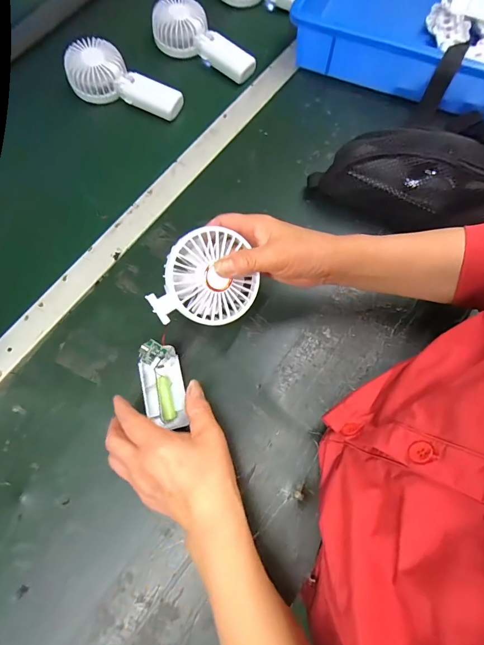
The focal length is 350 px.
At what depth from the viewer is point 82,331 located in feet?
1.40

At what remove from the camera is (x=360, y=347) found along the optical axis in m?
0.41

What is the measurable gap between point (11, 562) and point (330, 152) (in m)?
0.62

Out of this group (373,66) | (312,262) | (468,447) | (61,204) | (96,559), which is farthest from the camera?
(61,204)

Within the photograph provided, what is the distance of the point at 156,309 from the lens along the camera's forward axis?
0.31 meters

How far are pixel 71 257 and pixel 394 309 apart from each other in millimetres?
672

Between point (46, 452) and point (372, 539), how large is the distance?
342mm

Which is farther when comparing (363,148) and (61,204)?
(61,204)

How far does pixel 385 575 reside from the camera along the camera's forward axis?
8.27 inches

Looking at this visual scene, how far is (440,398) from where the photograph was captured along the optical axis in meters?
0.24

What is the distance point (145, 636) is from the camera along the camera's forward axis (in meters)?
0.33

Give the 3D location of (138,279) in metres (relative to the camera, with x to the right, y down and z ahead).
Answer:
(-0.133, -0.055, 0.446)

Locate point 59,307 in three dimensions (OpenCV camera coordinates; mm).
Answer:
(-231, -19, 440)

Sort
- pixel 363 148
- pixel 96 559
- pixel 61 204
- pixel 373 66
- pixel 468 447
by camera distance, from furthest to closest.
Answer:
pixel 61 204 > pixel 373 66 > pixel 363 148 > pixel 96 559 > pixel 468 447

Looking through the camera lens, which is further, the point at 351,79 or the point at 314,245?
the point at 351,79

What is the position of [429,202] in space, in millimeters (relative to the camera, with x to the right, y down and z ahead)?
(218, -140, 405)

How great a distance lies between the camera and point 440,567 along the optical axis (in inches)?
6.88

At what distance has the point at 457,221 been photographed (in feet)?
1.37

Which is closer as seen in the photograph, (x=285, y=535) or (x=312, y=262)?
(x=312, y=262)

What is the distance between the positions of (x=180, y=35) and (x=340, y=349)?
56.5 centimetres

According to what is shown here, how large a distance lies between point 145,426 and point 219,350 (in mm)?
132

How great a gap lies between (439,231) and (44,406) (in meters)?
0.47

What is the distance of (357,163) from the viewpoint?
1.330 ft
